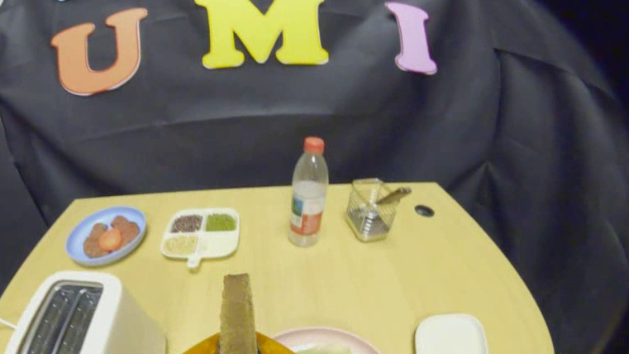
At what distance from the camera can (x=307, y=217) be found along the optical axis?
1.586 ft

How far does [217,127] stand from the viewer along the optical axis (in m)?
0.72

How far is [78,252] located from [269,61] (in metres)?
0.75

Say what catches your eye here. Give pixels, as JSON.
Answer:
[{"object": "bread slice", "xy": [237, 323]}]

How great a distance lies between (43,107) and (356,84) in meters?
0.99

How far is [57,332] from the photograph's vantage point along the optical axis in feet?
0.39

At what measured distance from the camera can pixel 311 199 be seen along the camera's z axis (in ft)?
1.53

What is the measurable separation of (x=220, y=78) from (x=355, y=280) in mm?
668

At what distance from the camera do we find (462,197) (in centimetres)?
103.1

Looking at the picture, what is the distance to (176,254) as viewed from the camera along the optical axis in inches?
17.18

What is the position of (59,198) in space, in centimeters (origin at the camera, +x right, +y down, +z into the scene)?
(-86.0, 4.5, 60.0)

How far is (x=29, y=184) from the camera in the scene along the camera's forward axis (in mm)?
510

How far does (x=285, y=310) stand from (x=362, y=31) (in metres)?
0.86

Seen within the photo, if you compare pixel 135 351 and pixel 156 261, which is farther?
pixel 156 261

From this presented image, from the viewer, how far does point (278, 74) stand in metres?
0.71

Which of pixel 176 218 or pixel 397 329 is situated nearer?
pixel 397 329

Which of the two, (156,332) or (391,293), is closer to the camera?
(156,332)

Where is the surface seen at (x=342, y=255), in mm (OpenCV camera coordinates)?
(60, 174, 505)
